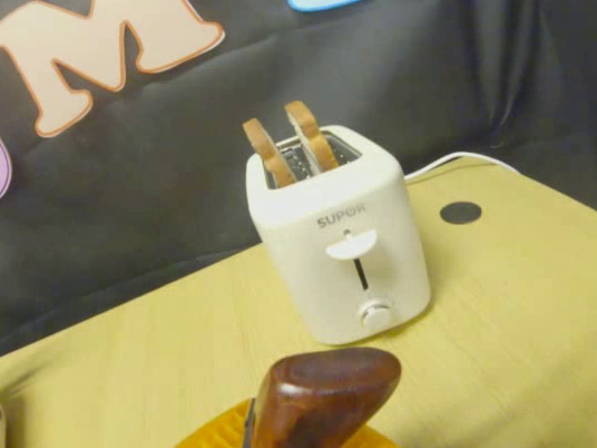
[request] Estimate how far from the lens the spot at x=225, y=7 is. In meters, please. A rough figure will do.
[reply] 0.51
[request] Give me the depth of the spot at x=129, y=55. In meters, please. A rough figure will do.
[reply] 0.52
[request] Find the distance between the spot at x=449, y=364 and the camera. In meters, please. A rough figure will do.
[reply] 0.26
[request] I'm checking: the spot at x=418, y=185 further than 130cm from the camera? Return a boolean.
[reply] False
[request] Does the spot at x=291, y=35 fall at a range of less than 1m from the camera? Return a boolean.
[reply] True
